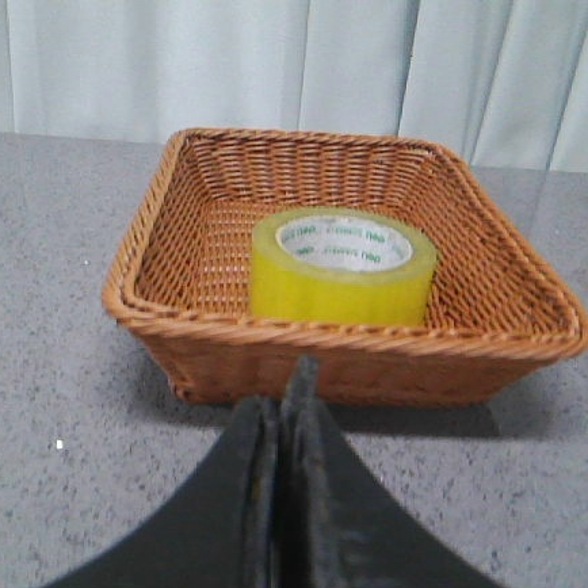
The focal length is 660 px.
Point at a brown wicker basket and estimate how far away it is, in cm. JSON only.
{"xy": [190, 319], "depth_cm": 29.6}
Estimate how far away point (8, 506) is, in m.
0.28
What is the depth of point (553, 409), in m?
0.37
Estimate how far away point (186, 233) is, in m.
0.47
